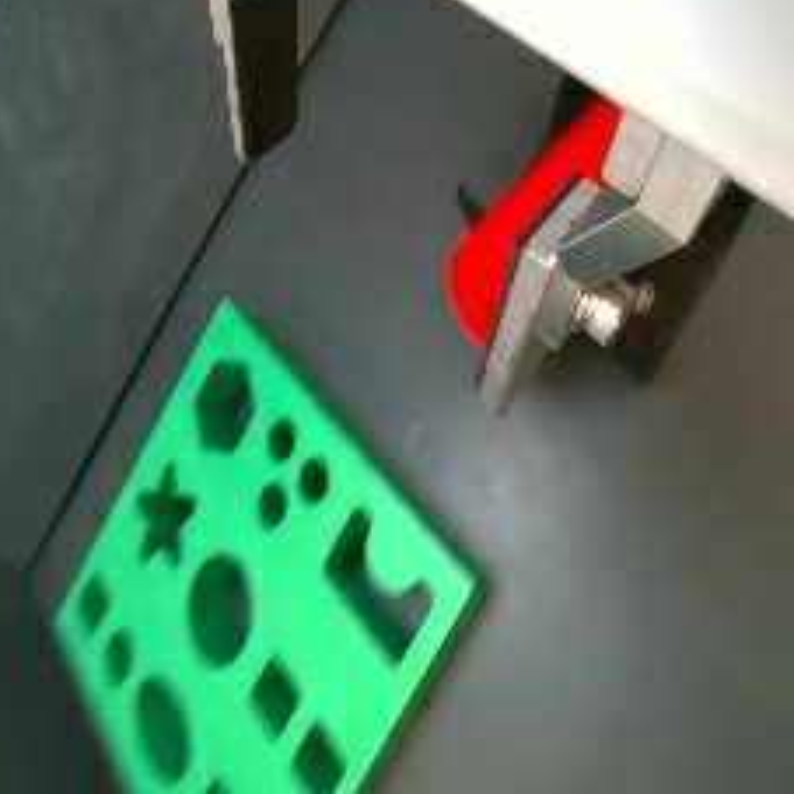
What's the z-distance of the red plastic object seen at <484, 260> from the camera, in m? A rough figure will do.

0.25 m.

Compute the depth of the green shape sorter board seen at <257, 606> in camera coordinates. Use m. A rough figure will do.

0.35 m.

